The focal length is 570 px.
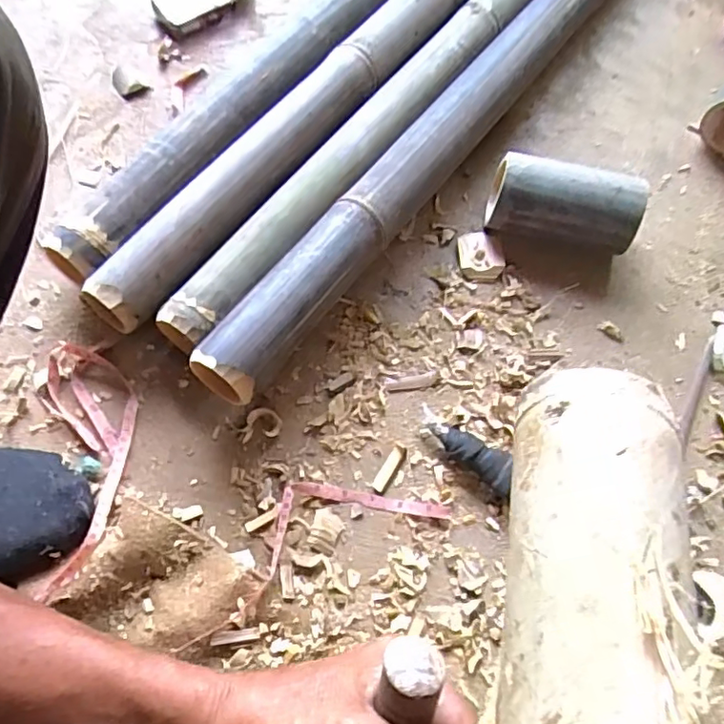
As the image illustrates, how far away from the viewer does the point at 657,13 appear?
2.601 feet

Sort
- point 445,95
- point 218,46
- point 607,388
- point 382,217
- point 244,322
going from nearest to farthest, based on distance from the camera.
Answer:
point 607,388 < point 244,322 < point 382,217 < point 445,95 < point 218,46

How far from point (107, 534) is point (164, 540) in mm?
47

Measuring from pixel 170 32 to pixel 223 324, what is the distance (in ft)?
1.470

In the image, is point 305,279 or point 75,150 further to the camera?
point 75,150

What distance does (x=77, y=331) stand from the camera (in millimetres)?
547

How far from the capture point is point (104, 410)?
20.50 inches

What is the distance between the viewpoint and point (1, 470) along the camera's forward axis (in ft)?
1.540

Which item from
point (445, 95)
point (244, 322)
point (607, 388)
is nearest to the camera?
point (607, 388)

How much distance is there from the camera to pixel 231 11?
2.354ft

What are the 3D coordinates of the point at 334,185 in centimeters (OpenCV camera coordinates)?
(-2.7, -16.9, 55.7)

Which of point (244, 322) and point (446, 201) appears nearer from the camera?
point (244, 322)

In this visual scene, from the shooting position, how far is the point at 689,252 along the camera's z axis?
63.2 cm

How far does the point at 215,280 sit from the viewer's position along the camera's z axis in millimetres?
503

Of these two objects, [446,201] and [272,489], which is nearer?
[272,489]

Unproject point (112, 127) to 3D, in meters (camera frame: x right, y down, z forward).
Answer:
(-0.283, -0.265, 0.651)

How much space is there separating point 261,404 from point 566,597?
14.89 inches

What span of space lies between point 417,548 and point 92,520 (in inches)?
10.78

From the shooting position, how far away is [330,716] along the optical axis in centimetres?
23.4

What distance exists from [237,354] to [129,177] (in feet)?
0.734

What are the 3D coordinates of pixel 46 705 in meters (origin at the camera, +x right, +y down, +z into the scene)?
(-0.133, 0.144, 0.233)

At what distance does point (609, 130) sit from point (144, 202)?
0.538 meters

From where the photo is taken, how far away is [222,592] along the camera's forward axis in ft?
1.478
